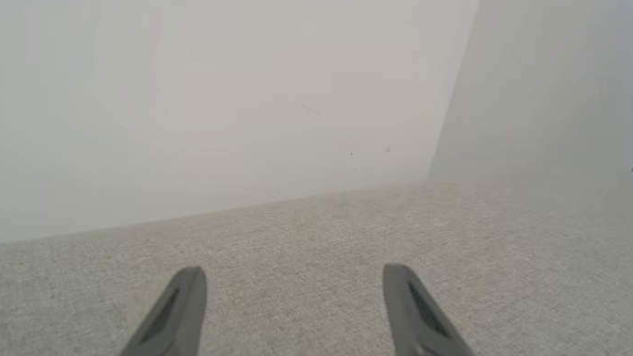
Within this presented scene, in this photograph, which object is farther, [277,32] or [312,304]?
[277,32]

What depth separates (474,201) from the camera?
0.336 m

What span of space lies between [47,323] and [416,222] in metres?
0.213

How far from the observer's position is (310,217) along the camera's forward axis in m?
0.286

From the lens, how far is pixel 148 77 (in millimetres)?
423

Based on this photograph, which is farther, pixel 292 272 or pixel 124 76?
pixel 124 76

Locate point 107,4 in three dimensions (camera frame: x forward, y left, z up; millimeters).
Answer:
(379, 177, 148)

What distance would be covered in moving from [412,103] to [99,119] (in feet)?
1.360

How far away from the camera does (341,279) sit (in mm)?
221

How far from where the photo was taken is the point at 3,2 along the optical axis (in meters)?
0.336

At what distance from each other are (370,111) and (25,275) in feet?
1.562

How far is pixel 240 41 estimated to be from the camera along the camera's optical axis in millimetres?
463

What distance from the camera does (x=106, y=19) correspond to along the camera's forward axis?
1.256 ft

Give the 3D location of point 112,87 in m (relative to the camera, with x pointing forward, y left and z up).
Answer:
(0.407, 0.187, 0.083)

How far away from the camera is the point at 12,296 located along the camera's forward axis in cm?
18.7

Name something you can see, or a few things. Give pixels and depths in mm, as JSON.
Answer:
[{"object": "white wall", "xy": [84, 54], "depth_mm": 383}]

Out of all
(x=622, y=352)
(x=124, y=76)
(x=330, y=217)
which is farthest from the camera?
(x=124, y=76)

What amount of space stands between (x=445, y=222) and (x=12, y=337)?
245 millimetres
